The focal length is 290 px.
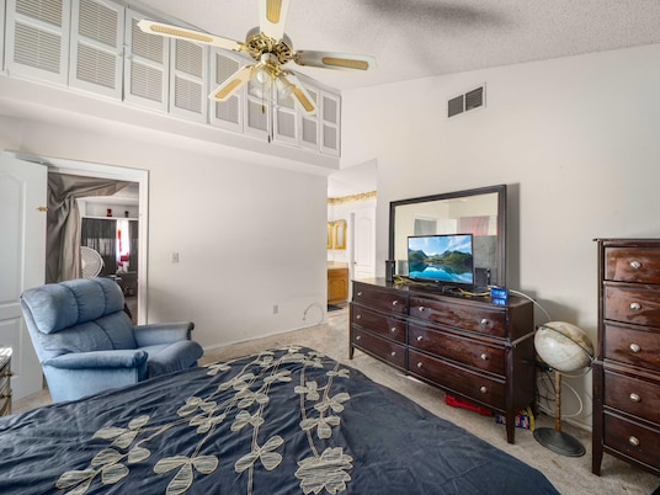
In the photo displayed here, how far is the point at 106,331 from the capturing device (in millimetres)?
2240

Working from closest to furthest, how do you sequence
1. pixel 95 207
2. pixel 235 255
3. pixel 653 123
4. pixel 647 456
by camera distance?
pixel 647 456 < pixel 653 123 < pixel 235 255 < pixel 95 207

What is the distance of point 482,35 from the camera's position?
6.80 feet

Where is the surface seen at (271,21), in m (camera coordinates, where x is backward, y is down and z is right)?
(-1.50, -1.18, -0.30)

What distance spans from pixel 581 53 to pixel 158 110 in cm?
365

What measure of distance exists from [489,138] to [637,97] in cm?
95

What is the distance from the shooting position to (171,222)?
11.3ft

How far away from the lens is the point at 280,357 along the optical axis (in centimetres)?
168

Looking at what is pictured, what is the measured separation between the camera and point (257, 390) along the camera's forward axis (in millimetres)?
1331

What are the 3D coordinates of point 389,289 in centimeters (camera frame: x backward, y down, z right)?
(-271, 41, 58)

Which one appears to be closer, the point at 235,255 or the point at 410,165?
the point at 410,165

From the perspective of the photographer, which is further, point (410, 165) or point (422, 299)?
point (410, 165)

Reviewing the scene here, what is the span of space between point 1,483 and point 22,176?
278 cm

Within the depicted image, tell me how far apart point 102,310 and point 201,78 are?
8.07 feet

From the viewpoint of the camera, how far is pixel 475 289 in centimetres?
241

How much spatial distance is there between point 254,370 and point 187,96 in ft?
9.48

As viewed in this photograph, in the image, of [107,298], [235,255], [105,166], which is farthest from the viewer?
[235,255]

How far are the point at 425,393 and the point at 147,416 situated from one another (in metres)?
2.21

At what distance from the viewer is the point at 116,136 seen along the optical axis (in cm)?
309

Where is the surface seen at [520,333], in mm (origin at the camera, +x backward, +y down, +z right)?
(-1959, 605, 1353)

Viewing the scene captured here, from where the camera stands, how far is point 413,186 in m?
3.20

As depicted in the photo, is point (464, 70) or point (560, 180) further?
point (464, 70)

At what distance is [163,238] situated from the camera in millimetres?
3390
